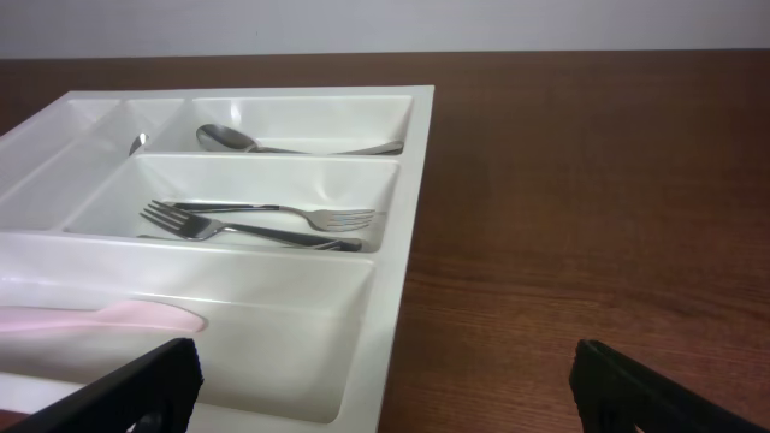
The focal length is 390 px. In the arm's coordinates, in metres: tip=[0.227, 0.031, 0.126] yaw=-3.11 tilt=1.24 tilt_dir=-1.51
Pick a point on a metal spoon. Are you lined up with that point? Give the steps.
Metal spoon: pixel (220, 138)
Spot straight below the gripper: below the picture
Error right in the picture ≈ -0.179 m
Error up in the picture ≈ 0.301 m
Picture right, in the arm's axes = (cos(yaw), sin(yaw)) = (cos(-3.11), sin(-3.11)) = (-1.000, -0.032)
Picture up, in the arm's axes = (-sin(yaw), cos(yaw)) = (0.032, -1.000)
Move = error right × picture right + error up × picture up = -0.179 × (-1.000, -0.032) + 0.301 × (0.032, -1.000) = (0.189, -0.295) m
Target = tip + move = (0.227, 0.031) + (0.189, -0.295) = (0.416, -0.264) m
Length of the move = √(0.189² + (-0.295)²) = 0.350 m
Lined up (within 0.02 m)? 0.350 ≥ 0.02, so no
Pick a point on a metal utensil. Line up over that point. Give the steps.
Metal utensil: pixel (194, 227)
Spot straight below the gripper: below the picture
Error right in the picture ≈ -0.173 m
Error up in the picture ≈ 0.190 m
Picture right, in the arm's axes = (cos(yaw), sin(yaw)) = (cos(-3.11), sin(-3.11)) = (-1.000, -0.032)
Picture up, in the arm's axes = (-sin(yaw), cos(yaw)) = (0.032, -1.000)
Move = error right × picture right + error up × picture up = -0.173 × (-1.000, -0.032) + 0.190 × (0.032, -1.000) = (0.179, -0.184) m
Target = tip + move = (0.227, 0.031) + (0.179, -0.184) = (0.406, -0.153) m
Length of the move = √(0.179² + (-0.184)²) = 0.257 m
Lined up already (within 0.02 m)? 0.257 ≥ 0.02, so no
